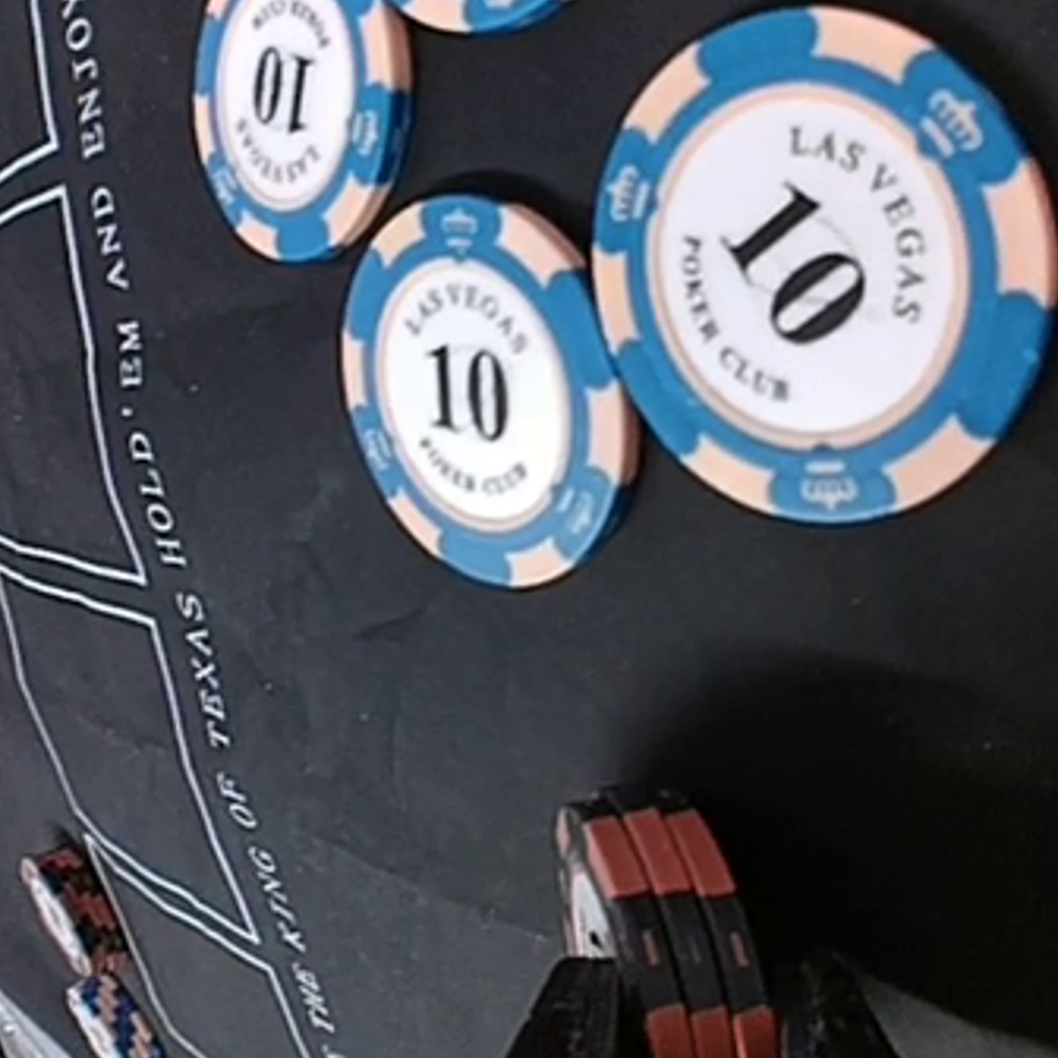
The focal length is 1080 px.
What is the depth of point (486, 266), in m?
0.099
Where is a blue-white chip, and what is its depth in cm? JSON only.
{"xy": [823, 215], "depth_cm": 7.8}
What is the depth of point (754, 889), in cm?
10.3
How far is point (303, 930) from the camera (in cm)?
17.1
